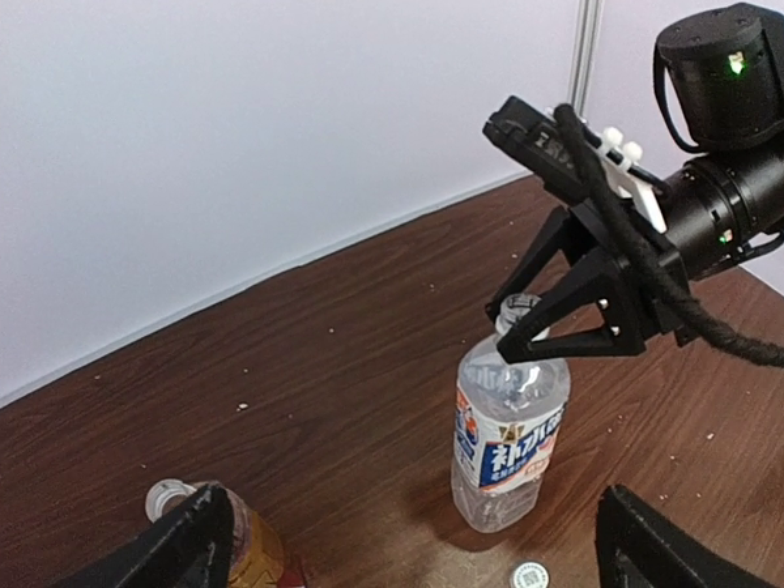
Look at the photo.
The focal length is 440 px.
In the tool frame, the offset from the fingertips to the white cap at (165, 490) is 12.7 cm left, 8.5 cm down and 6.2 cm forward.
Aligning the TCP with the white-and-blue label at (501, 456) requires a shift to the right.
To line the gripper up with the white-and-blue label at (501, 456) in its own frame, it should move 5.4 cm right and 11.4 cm down.
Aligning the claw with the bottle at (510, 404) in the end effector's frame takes 5.5 cm right and 7.4 cm down.
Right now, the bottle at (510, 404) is 16.0 cm from the gripper tips.
